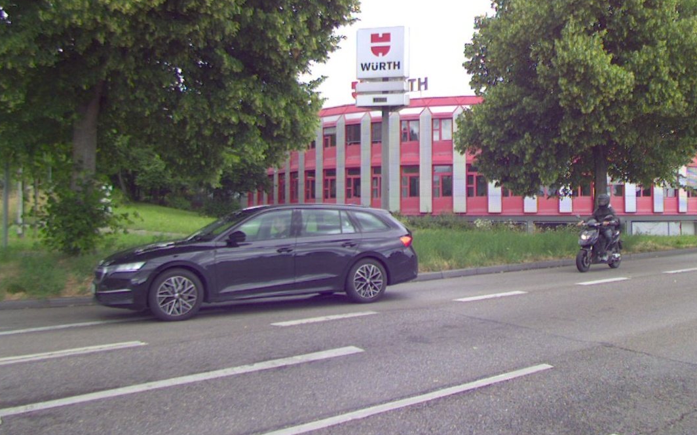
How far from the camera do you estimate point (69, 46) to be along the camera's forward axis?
1132cm

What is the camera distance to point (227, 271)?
8.71 m

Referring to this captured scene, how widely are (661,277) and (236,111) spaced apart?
8.26 m

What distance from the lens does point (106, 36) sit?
10269 mm

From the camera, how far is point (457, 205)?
39186 mm

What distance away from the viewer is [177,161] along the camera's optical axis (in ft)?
48.4

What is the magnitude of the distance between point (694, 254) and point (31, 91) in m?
16.6

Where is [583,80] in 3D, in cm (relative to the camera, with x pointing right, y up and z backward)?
(588, 328, -1562)

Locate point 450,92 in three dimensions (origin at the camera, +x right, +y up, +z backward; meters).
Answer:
(6.37, 7.47, -39.71)

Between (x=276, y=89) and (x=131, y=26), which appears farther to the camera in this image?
(x=276, y=89)

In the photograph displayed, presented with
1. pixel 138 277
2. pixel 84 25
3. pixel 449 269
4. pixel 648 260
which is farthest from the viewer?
pixel 648 260

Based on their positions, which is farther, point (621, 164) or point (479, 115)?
point (621, 164)

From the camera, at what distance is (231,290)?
28.7 feet

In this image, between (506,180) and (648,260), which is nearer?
(648,260)

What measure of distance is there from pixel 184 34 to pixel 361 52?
17.8m

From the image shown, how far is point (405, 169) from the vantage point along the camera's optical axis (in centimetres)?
4129

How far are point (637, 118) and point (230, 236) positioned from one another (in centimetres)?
1387

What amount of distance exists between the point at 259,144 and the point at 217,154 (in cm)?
269

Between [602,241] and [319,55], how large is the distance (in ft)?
23.2

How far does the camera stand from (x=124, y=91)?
11293mm

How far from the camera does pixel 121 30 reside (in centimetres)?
953

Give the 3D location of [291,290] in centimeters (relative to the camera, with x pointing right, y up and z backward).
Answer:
(-76, -96, -911)

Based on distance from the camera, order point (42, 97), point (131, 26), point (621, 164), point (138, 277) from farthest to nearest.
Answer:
1. point (621, 164)
2. point (42, 97)
3. point (131, 26)
4. point (138, 277)
